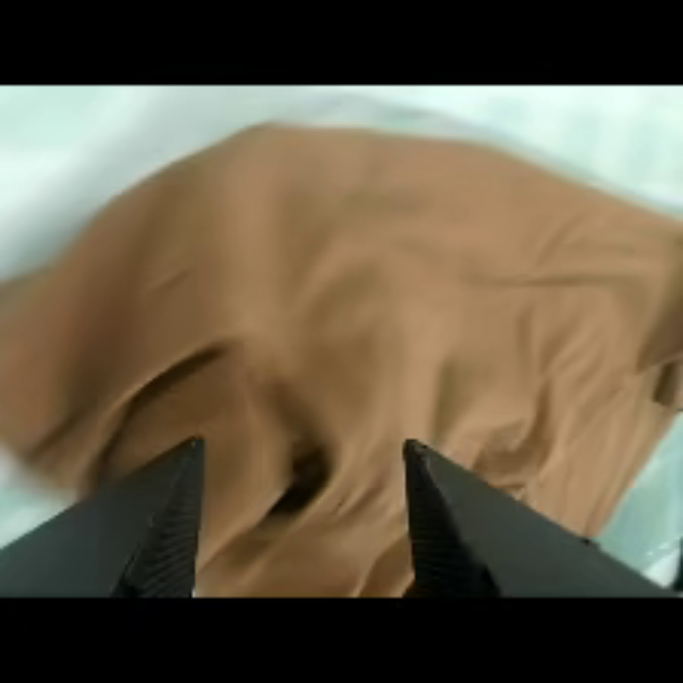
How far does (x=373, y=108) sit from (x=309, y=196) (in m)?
0.052

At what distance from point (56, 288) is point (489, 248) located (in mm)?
236

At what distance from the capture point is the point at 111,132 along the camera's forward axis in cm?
24.7

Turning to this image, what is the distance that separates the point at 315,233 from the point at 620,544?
488 millimetres

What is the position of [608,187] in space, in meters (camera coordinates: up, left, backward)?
(0.105, -0.183, -0.462)

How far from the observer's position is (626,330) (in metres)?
0.525

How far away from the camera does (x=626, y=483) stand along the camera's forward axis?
24.18 inches

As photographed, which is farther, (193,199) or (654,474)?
(654,474)

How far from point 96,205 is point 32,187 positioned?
0.023 m

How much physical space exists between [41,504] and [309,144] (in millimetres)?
176

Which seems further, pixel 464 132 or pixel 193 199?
pixel 464 132

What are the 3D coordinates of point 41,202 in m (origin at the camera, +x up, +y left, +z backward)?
(0.049, 0.091, -0.239)

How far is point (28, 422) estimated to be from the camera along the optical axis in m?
0.249

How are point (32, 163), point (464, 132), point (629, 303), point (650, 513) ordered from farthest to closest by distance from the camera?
1. point (650, 513)
2. point (629, 303)
3. point (464, 132)
4. point (32, 163)

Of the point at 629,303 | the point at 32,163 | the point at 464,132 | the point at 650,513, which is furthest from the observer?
the point at 650,513

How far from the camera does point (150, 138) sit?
0.256 meters

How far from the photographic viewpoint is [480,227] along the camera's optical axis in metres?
0.385

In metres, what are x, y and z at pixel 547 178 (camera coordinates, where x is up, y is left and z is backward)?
(0.099, -0.130, -0.415)

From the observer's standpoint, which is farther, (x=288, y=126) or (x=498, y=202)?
(x=498, y=202)

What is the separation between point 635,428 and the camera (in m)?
0.592

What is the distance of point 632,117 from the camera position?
1.494 feet

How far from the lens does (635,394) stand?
0.574m

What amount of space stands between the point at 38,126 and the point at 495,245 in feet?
0.818
